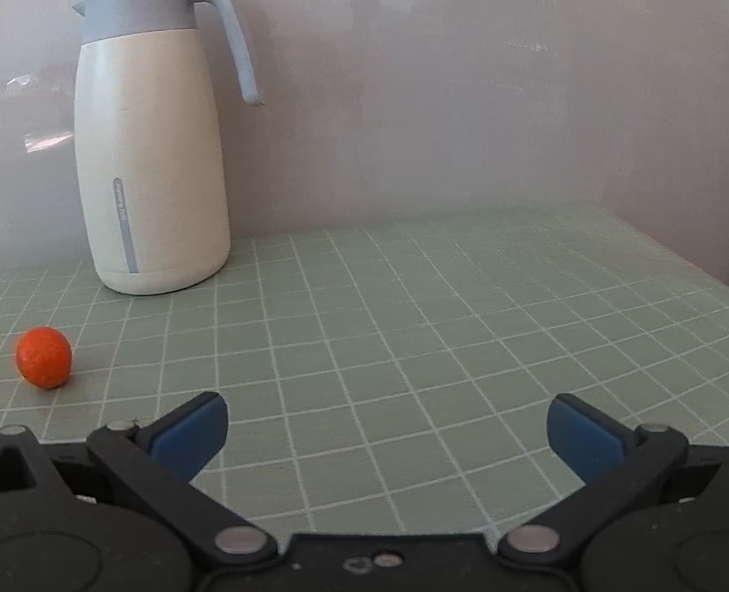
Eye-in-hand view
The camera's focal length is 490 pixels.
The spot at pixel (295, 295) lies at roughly 37.8 cm from the camera.
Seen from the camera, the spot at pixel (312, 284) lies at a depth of 39.2 cm.
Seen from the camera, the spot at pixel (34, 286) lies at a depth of 39.5 cm.
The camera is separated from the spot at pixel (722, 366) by 27.0 cm.
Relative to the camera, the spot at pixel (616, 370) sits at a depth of 28.0 cm.
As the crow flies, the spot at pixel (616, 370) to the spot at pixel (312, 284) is 23.5 cm.
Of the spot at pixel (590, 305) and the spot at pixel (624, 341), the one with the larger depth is the spot at pixel (590, 305).
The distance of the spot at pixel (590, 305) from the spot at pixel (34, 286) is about 49.1 cm.
